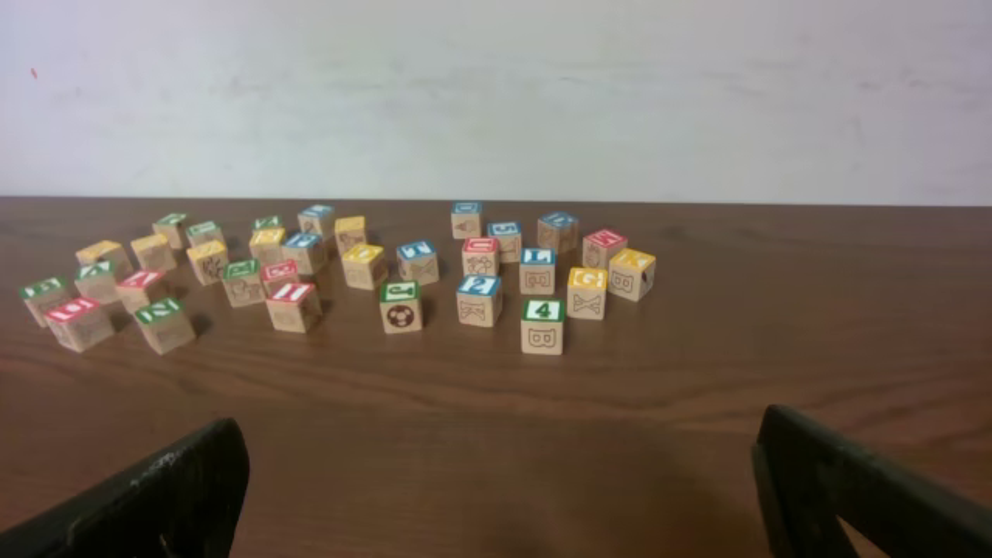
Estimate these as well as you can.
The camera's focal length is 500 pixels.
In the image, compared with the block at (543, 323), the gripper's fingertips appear lower.
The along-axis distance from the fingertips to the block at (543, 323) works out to 24.4 cm.
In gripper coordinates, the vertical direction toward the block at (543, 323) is down.
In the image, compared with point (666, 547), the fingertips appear higher.
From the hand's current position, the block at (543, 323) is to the right.
